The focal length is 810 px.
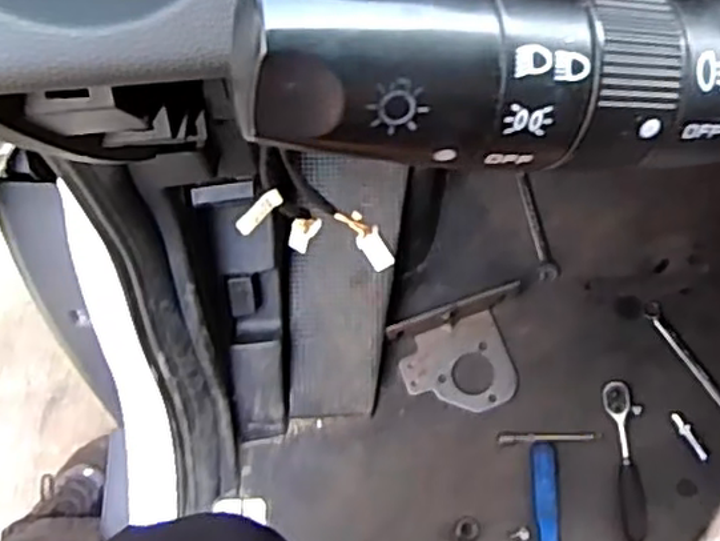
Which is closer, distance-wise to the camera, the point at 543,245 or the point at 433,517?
the point at 433,517

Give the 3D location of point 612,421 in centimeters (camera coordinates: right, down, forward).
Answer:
(25.0, 14.9, 79.1)

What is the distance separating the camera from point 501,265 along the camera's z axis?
2.838 ft

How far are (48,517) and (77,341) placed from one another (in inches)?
24.02

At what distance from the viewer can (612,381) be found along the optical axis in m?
0.795

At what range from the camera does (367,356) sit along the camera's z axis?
0.798 meters

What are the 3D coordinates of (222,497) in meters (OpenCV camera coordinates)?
(-0.127, 0.213, 0.792)

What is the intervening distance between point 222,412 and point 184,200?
0.806 feet

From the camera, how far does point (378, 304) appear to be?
788mm

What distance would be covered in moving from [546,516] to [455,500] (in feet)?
0.283

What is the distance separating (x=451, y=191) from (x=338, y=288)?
189 mm

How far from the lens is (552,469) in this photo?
77.1cm

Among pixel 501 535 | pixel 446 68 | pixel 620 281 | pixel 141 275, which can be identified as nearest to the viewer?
pixel 446 68

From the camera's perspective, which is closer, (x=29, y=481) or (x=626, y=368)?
(x=626, y=368)

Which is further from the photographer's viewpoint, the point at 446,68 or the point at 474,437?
the point at 474,437

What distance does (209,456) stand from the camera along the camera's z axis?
2.562ft

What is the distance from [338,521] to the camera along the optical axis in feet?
2.559

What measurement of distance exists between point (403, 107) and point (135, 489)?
2.642 feet

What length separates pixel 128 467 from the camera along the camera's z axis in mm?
833

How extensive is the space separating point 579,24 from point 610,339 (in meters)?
0.785

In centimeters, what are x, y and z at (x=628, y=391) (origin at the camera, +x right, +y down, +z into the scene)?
(26.9, 12.1, 79.9)

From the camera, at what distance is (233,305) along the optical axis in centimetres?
73.7

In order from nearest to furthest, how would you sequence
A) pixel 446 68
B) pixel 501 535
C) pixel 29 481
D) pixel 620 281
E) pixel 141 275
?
pixel 446 68
pixel 141 275
pixel 501 535
pixel 620 281
pixel 29 481
